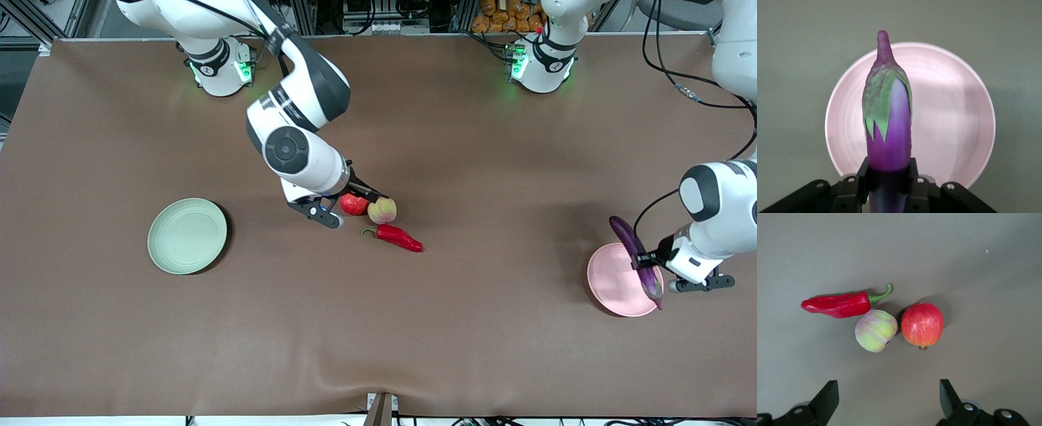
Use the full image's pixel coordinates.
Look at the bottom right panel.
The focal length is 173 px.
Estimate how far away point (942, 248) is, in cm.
29.4
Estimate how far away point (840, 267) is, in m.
0.316
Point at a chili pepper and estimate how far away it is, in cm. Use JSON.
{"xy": [839, 304], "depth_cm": 30.6}
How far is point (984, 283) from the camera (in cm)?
31.4
